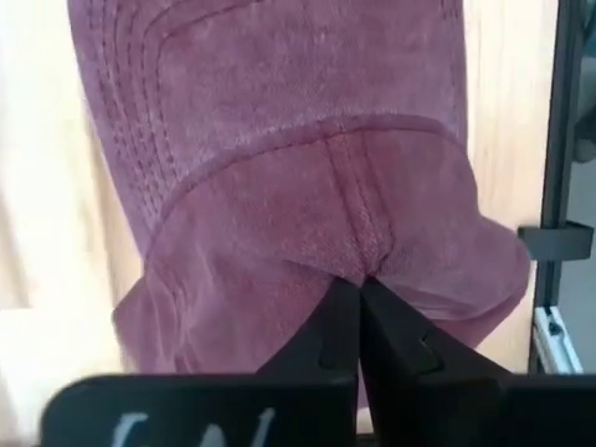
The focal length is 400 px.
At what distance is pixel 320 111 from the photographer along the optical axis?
0.354 feet

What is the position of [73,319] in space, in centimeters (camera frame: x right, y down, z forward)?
(-17.2, 7.4, 31.8)

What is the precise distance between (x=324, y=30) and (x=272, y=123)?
0.091ft

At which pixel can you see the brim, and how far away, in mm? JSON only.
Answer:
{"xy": [257, 86], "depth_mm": 111}

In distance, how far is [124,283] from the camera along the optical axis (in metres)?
0.313

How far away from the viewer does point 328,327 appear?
74mm

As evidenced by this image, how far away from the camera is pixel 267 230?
4.27 inches

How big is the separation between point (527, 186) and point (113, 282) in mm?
329

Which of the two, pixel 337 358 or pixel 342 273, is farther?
pixel 342 273

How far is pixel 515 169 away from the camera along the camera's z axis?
0.302 metres

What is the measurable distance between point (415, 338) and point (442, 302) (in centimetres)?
4.9

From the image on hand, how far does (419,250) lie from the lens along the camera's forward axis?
4.13 inches

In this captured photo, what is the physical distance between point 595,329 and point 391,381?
4.759 feet

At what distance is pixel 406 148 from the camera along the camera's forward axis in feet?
0.350

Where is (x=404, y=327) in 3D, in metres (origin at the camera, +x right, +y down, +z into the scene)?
(0.020, 0.019, 0.073)

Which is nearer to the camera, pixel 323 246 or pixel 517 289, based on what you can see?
pixel 323 246

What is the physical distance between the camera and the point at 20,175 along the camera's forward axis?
0.975ft
